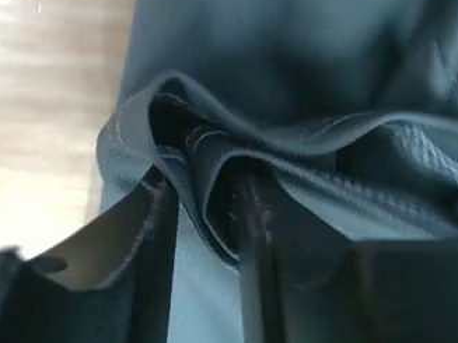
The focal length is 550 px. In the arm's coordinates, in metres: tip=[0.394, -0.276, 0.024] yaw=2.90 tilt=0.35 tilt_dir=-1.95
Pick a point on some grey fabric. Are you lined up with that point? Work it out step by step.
Grey fabric: at (404, 0)
Spot straight below the gripper: (210, 161)
Offset right in the image ≈ 0.048 m
Offset up in the image ≈ 0.042 m
Image right, in the arm's axes = (cos(yaw), sin(yaw)) = (cos(2.90), sin(2.90)) = (-0.971, 0.239)
Image up, in the arm's axes = (-sin(yaw), cos(yaw)) = (-0.239, -0.971)
Move = offset right × image right + offset up × image up = 0.048 × (-0.971, 0.239) + 0.042 × (-0.239, -0.971) = (-0.057, -0.029) m
Target = tip + move = (0.394, -0.276) + (-0.057, -0.029) = (0.337, -0.305) m
Length of the move = √((-0.057)² + (-0.029)²) = 0.064 m
Lined up (within 0.02 m)? 0.064 ≥ 0.02, so no
